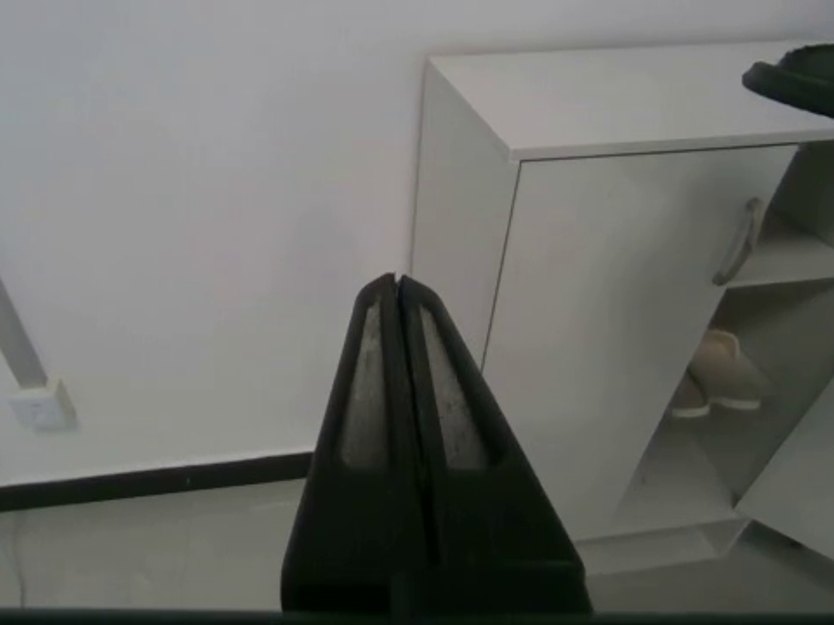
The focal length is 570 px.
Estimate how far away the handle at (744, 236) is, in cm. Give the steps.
Real size ~ 8.7 cm
Endpoints: (723, 285), (761, 199)
Apparent size = sqrt((761 - 723)**2 + (285 - 199)**2) = 94 px
Depth = focal length * real size / apparent size = 570 * 8.7 / 94 = 52.8 cm
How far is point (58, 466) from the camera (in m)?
0.970
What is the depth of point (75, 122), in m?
0.628
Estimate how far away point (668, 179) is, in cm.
47.9
